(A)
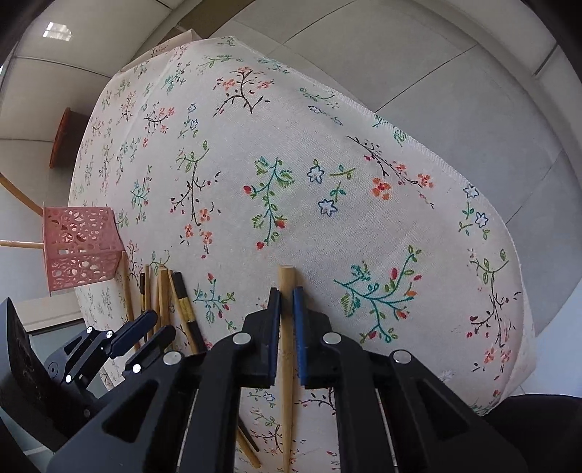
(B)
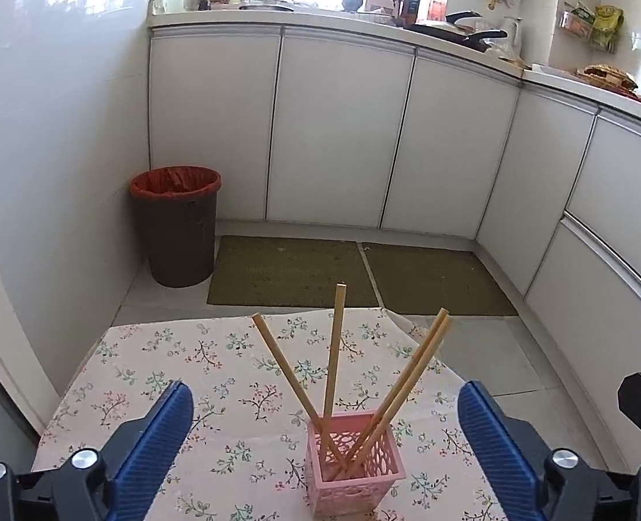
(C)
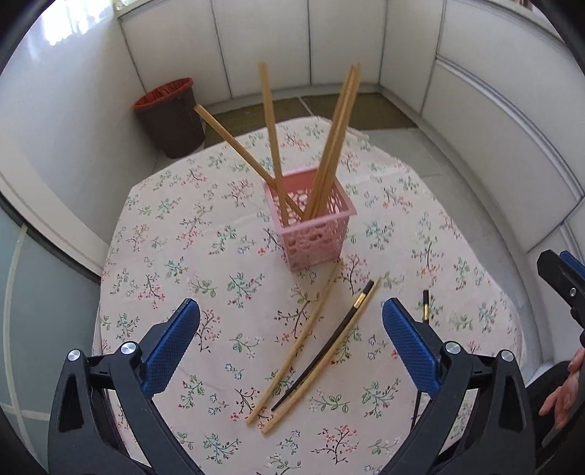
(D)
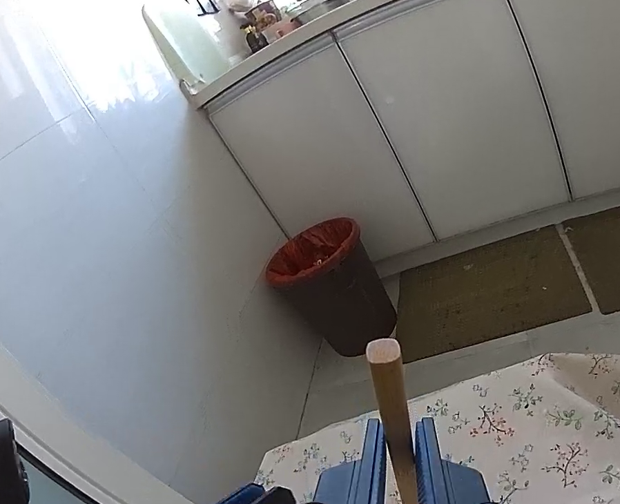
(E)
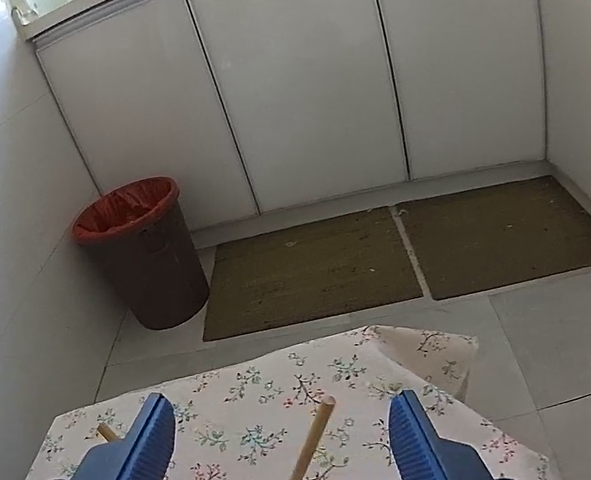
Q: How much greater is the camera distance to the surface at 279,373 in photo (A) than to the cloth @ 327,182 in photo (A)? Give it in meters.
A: about 0.022 m
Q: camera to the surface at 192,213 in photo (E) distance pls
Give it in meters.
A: about 1.217 m
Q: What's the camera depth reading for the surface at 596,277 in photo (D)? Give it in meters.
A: about 0.844 m
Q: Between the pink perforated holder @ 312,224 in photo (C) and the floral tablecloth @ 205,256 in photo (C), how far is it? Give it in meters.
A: about 0.181 m
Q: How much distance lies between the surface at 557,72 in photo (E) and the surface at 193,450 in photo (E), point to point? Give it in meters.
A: about 1.085 m
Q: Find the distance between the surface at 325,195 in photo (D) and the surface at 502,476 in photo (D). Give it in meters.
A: about 0.898 m
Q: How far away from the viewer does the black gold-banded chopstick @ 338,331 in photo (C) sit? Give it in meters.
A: about 0.241 m
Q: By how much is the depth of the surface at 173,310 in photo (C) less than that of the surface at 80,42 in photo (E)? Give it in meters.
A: 0.666 m
